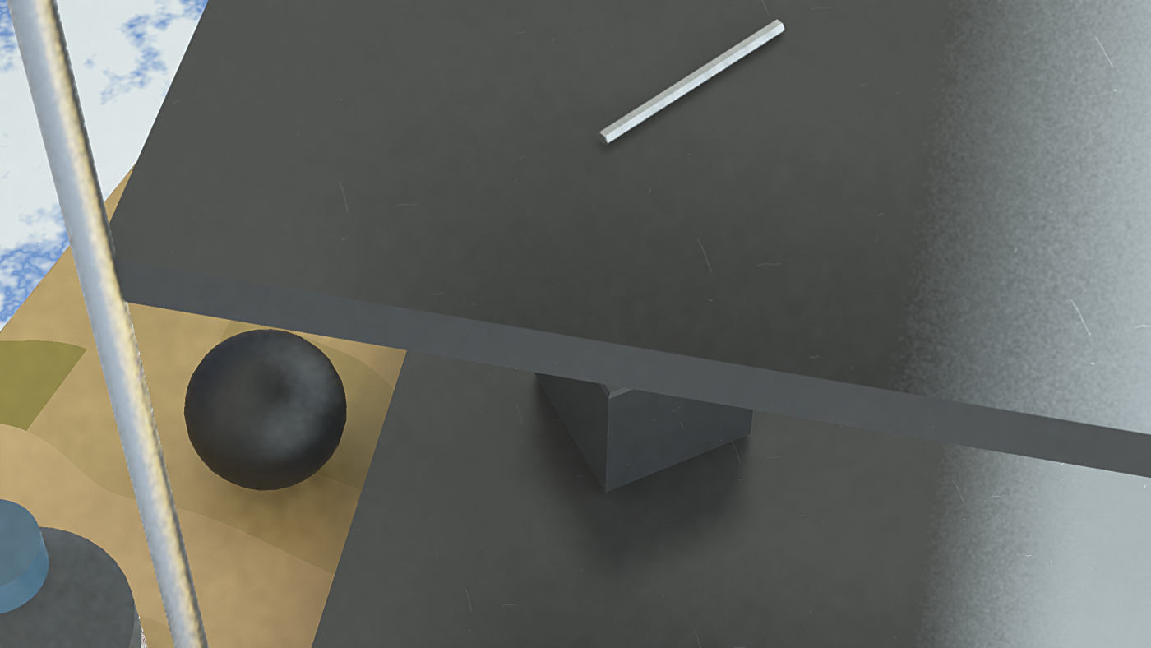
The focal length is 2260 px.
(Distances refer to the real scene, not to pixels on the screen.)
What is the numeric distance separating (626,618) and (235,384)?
15.5 cm

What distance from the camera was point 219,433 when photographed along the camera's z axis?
77.2cm

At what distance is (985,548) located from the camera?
780 mm

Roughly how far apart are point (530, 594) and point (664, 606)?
4.6 centimetres

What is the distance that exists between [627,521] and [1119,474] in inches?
6.91

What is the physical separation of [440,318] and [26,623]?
223mm

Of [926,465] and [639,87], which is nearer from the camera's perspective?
[639,87]

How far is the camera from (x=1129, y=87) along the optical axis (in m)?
0.510

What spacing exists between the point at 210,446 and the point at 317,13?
28.7cm

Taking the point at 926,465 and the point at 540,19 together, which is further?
the point at 926,465

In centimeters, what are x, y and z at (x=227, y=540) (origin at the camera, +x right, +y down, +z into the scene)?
(-12.3, 7.6, 79.6)

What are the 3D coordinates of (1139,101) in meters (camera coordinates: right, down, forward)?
(0.127, -0.050, 0.507)

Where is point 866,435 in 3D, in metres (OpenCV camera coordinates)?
(0.104, 0.040, 0.809)

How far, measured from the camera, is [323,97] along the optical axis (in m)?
0.506

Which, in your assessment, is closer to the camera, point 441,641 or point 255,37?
point 255,37

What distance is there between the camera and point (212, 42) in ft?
1.693

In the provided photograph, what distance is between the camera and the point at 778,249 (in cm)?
47.9

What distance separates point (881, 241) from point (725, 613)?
0.305m

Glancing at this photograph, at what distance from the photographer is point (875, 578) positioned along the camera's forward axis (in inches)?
30.39

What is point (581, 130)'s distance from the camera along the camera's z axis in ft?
1.641

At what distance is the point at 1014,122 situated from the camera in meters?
0.503
